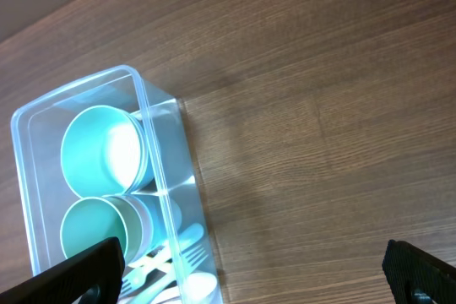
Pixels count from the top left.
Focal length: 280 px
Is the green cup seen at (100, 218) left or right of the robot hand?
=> Left.
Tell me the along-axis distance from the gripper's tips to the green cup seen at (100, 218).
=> 15.8 cm.
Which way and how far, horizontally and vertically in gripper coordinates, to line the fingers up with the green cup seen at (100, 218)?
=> Left 16.9 cm, then down 11.2 cm.
